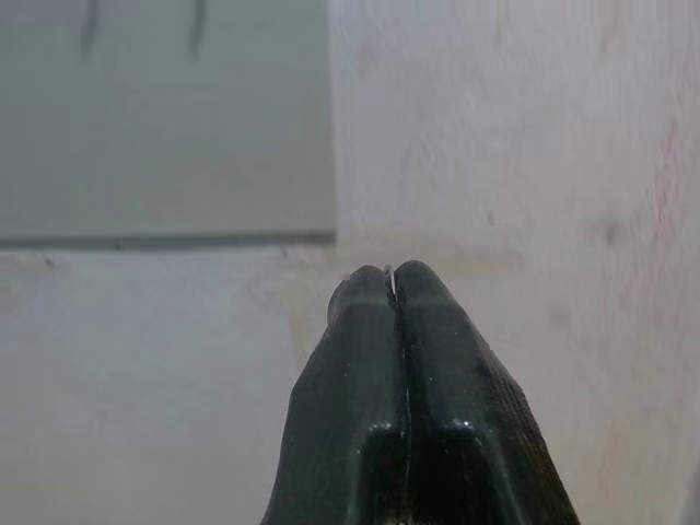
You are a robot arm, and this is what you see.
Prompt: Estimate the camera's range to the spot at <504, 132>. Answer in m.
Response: 0.247 metres

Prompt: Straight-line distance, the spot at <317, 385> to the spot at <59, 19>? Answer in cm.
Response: 27.4 centimetres

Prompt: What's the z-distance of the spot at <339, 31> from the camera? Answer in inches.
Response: 9.2 inches

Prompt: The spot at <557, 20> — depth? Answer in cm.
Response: 22.8 centimetres

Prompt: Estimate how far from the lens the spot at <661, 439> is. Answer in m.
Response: 0.305 metres

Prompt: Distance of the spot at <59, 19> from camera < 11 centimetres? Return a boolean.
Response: false

